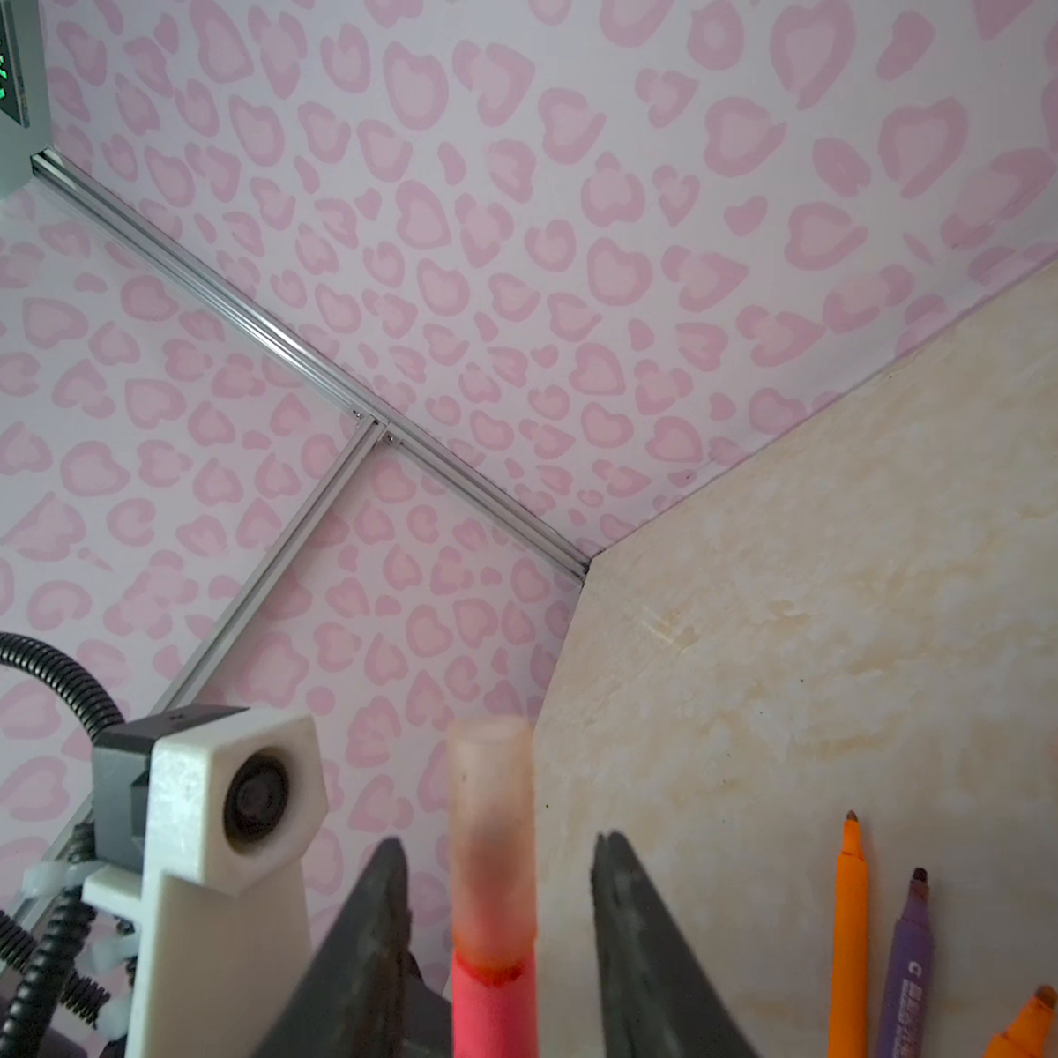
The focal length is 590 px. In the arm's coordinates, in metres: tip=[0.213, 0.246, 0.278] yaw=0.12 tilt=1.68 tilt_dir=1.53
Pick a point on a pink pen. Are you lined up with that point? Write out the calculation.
Pink pen: pixel (493, 828)
Going straight down, the gripper lands at: (489, 870)
Offset right in the picture ≈ 0.006 m
Offset up in the picture ≈ 0.000 m
Picture right, in the arm's axes = (cos(yaw), sin(yaw)) = (cos(0.12), sin(0.12)) = (0.993, 0.120)
Picture up, in the arm's axes = (-sin(yaw), cos(yaw)) = (-0.120, 0.993)
Move = offset right · picture right + offset up · picture up = 0.006 · (0.993, 0.120) + 0.000 · (-0.120, 0.993) = (0.006, 0.001) m
Target = tip + move = (0.213, 0.246) + (0.006, 0.001) = (0.219, 0.247) m
Distance to move = √(0.006² + 0.001²) = 0.006 m
Lined up (within 0.02 m)? 0.006 < 0.02, so yes
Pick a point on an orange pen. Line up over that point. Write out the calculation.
Orange pen: pixel (851, 865)
Going straight down, the gripper lands at: (489, 870)
Offset right in the picture ≈ -0.030 m (measured in the arm's xy plane; from this camera angle, the point appears right of the landing spot)
Offset up in the picture ≈ 0.182 m
Picture right, in the arm's axes = (cos(yaw), sin(yaw)) = (cos(0.12), sin(0.12)) = (0.993, 0.120)
Picture up, in the arm's axes = (-sin(yaw), cos(yaw)) = (-0.120, 0.993)
Move = offset right · picture right + offset up · picture up = -0.030 · (0.993, 0.120) + 0.182 · (-0.120, 0.993) = (-0.052, 0.177) m
Target = tip + move = (0.213, 0.246) + (-0.052, 0.177) = (0.161, 0.423) m
Distance to move = √((-0.052)² + 0.177²) = 0.184 m
Lined up to begin with (within 0.02 m)? 0.184 ≥ 0.02, so no
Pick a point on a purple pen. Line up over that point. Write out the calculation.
Purple pen: pixel (910, 945)
Going straight down, the gripper lands at: (489, 870)
Offset right in the picture ≈ -0.030 m (measured in the arm's xy plane; from this camera angle, the point appears right of the landing spot)
Offset up in the picture ≈ 0.136 m (measured in the arm's xy plane; from this camera angle, the point appears below the landing spot)
Picture right, in the arm's axes = (cos(yaw), sin(yaw)) = (cos(0.12), sin(0.12)) = (0.993, 0.120)
Picture up, in the arm's axes = (-sin(yaw), cos(yaw)) = (-0.120, 0.993)
Move = offset right · picture right + offset up · picture up = -0.030 · (0.993, 0.120) + 0.136 · (-0.120, 0.993) = (-0.046, 0.131) m
Target = tip + move = (0.213, 0.246) + (-0.046, 0.131) = (0.167, 0.377) m
Distance to move = √((-0.046)² + 0.131²) = 0.139 m
Lined up to begin with (within 0.02 m)? 0.139 ≥ 0.02, so no
